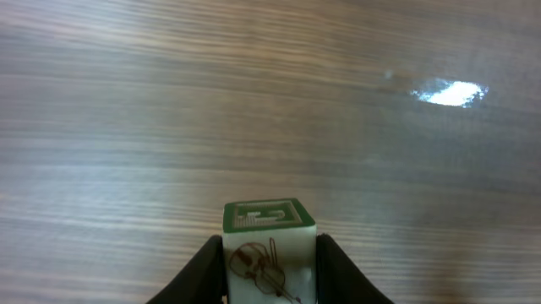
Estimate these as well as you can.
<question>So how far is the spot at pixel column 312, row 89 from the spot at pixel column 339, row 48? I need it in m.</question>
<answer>approx. 0.034 meters</answer>
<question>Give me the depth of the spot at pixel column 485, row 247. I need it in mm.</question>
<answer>approx. 293 millimeters</answer>
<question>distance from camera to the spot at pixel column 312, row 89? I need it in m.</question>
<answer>approx. 0.204 meters</answer>
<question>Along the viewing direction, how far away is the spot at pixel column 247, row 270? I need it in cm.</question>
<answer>approx. 8.5 centimeters</answer>
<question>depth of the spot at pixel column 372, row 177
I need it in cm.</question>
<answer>approx. 24.1 centimeters</answer>
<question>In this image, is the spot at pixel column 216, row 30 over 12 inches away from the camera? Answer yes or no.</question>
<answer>no</answer>
